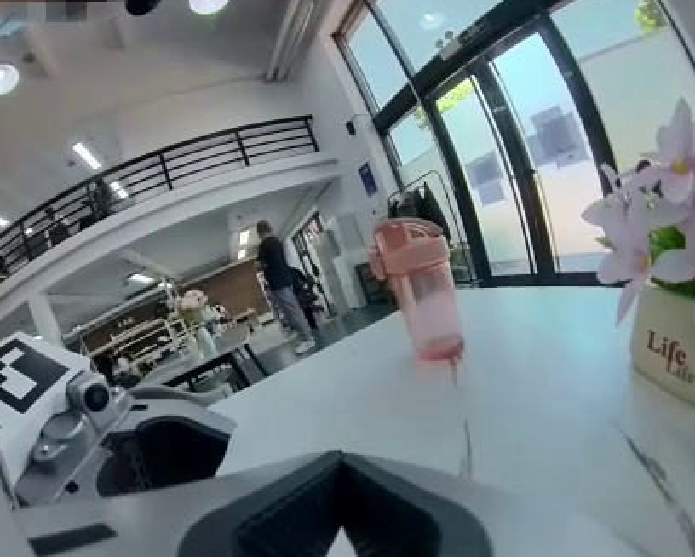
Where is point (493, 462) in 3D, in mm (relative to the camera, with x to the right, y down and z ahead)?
(103, 123, 135)

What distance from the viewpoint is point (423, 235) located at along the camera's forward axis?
296 mm

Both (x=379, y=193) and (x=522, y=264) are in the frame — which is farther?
(x=379, y=193)

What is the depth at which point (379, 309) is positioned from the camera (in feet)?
12.88

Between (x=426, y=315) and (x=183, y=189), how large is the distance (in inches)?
160.65

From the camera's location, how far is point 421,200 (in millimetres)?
2982

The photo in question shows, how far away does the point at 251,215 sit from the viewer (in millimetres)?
5148

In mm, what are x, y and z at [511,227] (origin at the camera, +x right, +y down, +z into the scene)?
(1694, -586, 2461)

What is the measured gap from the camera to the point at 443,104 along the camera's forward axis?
8.585 ft

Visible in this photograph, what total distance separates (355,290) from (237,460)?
14.163 feet

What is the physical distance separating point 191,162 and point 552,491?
4735mm

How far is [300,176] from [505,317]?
4.27 metres

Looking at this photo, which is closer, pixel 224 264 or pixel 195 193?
pixel 195 193

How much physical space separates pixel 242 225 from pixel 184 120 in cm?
223.3

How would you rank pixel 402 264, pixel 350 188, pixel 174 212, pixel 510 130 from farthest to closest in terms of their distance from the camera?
pixel 350 188
pixel 174 212
pixel 510 130
pixel 402 264

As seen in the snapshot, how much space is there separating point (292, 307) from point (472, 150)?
270.7 cm

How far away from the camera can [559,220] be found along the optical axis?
202.7 cm

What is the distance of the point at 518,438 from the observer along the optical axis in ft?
0.47

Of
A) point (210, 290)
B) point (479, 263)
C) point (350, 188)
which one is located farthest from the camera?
point (210, 290)

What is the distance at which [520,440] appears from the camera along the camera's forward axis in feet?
0.47

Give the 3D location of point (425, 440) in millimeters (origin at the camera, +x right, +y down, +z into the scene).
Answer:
(67, 134, 184)

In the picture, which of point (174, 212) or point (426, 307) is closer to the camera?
point (426, 307)

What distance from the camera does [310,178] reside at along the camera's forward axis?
13.871 feet
